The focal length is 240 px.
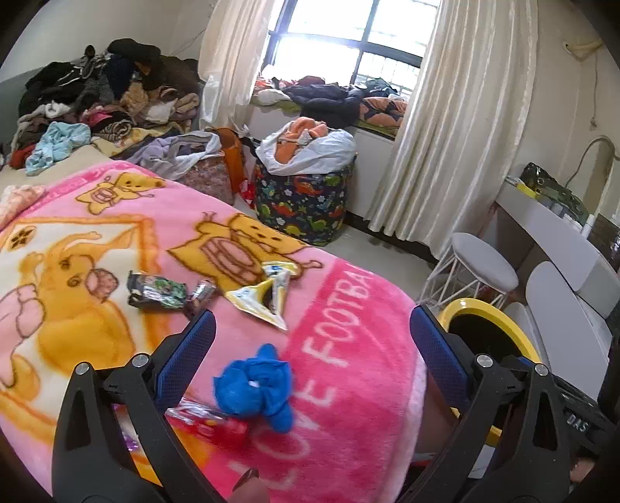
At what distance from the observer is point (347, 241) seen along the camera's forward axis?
145.5 cm

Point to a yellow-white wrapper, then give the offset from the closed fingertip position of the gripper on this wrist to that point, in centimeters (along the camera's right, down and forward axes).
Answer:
[267,296], offset (-4.8, 2.2, 13.8)

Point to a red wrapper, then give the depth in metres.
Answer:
(211, 420), 0.131 metres

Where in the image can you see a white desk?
(562,240)

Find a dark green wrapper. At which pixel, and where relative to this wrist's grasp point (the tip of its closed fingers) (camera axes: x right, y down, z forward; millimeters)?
[155,290], offset (-169, 14, 89)

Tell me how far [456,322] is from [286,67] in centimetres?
246.3

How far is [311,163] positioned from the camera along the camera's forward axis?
1039 mm

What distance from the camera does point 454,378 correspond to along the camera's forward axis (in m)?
0.063

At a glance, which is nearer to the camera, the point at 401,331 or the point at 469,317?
the point at 401,331

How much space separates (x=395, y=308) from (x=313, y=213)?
903 mm

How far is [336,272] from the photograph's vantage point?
362 mm

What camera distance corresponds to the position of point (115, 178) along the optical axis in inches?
17.38

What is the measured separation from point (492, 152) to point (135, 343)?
1472 mm

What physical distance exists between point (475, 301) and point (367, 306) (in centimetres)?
21.5

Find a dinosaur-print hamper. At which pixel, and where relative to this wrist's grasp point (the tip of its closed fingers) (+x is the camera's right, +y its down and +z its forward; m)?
(306,201), offset (-0.016, -0.254, 1.019)

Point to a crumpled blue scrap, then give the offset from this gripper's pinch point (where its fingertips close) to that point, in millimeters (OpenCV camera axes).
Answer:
[254, 387], offset (-47, 84, 43)

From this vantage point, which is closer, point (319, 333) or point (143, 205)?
point (319, 333)

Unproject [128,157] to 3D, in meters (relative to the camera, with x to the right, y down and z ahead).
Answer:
(-1.074, -0.530, 1.036)

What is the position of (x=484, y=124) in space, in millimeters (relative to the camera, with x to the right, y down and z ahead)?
(934, -655, 893)

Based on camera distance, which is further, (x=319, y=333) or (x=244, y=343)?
(x=319, y=333)

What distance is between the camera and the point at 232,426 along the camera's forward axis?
13.4 centimetres

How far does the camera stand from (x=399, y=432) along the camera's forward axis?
18.0 centimetres

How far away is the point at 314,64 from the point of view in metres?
1.774
